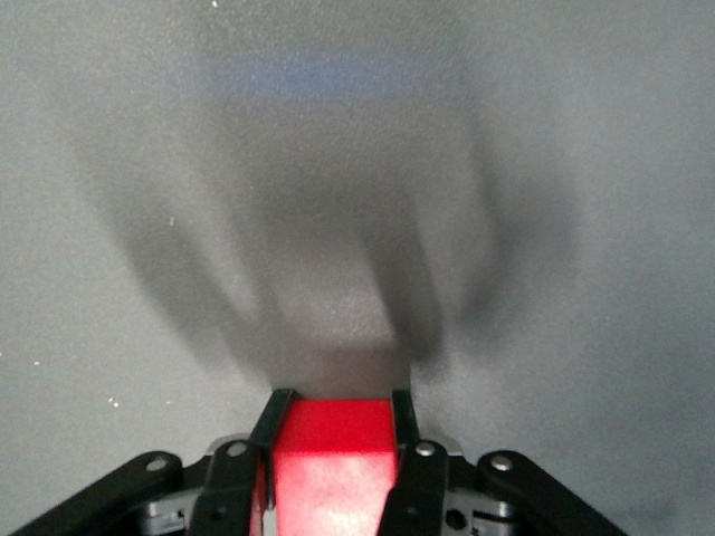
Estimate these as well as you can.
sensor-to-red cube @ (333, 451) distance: 12.5 cm.
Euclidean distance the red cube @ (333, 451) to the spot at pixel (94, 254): 9.5 cm.
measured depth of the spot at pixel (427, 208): 13.1 cm.
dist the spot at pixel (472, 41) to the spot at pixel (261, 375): 12.2 cm.
